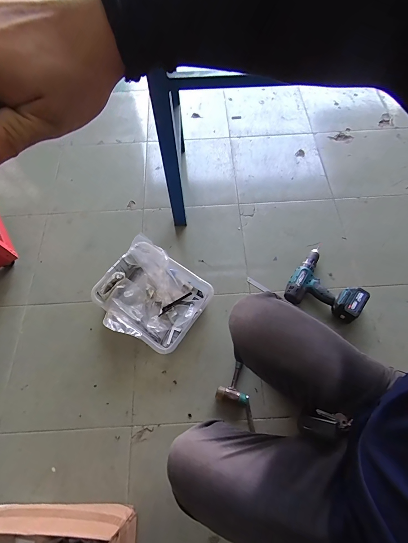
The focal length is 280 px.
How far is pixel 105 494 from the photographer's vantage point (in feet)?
2.531

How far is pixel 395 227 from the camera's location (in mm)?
1146

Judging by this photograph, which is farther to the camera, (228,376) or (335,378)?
(228,376)

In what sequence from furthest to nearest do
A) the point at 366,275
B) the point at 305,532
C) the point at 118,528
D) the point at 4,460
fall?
the point at 366,275 > the point at 4,460 > the point at 118,528 > the point at 305,532

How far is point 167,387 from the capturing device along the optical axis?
2.898ft

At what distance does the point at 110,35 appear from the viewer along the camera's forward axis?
172mm

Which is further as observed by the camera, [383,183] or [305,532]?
[383,183]

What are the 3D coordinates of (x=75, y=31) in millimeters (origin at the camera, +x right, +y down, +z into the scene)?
(-78, -146, 168)

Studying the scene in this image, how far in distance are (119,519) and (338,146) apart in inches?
64.79

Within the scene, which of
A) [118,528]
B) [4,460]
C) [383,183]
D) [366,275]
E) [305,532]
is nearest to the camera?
[305,532]

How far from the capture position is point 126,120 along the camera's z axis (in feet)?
4.337

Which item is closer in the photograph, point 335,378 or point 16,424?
point 335,378

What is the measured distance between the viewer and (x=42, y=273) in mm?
1084

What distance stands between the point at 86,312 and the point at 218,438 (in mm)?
650

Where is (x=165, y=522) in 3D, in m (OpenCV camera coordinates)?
(-0.102, 0.666, 0.738)

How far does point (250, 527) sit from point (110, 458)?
49.0cm

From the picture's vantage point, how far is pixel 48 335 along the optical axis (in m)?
0.972

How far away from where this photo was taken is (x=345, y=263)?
107.8cm

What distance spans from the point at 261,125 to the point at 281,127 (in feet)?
0.363

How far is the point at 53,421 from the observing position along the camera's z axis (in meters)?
0.854

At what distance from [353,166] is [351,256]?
1.685 ft

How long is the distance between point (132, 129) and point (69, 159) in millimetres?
330

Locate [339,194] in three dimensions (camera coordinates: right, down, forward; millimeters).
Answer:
(617, -352, 1269)
